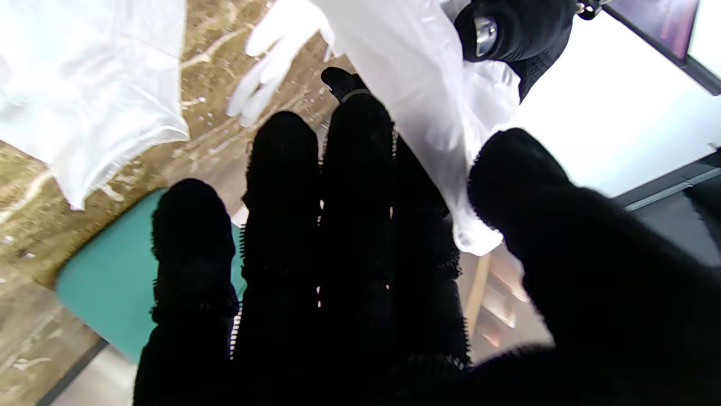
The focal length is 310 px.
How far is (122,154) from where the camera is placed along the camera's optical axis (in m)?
0.245

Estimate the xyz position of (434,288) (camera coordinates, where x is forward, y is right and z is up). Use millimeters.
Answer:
(92, 25, -26)

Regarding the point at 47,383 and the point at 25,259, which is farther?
the point at 47,383

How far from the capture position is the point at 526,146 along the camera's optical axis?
74mm

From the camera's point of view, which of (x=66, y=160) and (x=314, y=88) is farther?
(x=314, y=88)

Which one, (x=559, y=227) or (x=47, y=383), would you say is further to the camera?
(x=47, y=383)

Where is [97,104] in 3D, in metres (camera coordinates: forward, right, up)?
(0.197, -0.164, 0.063)

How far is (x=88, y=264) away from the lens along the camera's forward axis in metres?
0.272

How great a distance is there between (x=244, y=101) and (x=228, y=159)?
12.2 centimetres

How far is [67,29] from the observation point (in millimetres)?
152

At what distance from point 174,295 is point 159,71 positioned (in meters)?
0.202

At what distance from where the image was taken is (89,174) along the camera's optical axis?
0.229 m

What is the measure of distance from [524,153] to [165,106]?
0.903 feet

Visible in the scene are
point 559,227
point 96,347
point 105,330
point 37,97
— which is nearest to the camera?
point 559,227

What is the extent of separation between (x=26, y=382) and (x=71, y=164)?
0.344 metres

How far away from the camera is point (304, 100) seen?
0.587 meters

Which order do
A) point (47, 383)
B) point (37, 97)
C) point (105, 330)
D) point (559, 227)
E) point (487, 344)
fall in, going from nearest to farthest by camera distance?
point (559, 227) → point (37, 97) → point (105, 330) → point (47, 383) → point (487, 344)

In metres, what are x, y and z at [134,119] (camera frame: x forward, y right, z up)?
(0.235, -0.166, 0.063)

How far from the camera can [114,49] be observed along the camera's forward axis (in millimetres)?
182

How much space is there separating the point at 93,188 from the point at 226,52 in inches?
6.21

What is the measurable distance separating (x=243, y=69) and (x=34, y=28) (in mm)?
194

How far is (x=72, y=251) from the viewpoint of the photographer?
0.275 m

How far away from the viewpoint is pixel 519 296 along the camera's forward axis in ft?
3.066
